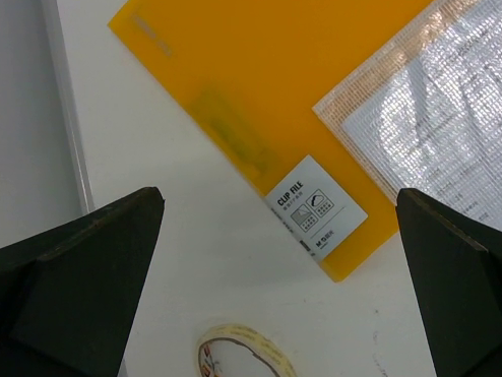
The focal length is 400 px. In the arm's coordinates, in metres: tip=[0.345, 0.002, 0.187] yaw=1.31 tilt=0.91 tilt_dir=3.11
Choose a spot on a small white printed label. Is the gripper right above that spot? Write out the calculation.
Small white printed label: pixel (315, 208)
Spot straight below the gripper: (351, 170)
Gap right in the picture ≈ -0.029 m
Gap up in the picture ≈ -0.032 m
Picture right, in the arm's axes = (cos(yaw), sin(yaw)) = (cos(1.31), sin(1.31)) = (0.258, 0.966)
Picture up, in the arm's axes = (-sin(yaw), cos(yaw)) = (-0.966, 0.258)
Move = gap right × picture right + gap up × picture up = -0.029 × (0.258, 0.966) + (-0.032) × (-0.966, 0.258) = (0.023, -0.036) m
Target = tip + move = (0.345, 0.002) + (0.023, -0.036) = (0.368, -0.034) m
Distance to move = √(0.023² + (-0.036)²) = 0.043 m
Lined up (within 0.02 m)? 0.043 ≥ 0.02, so no
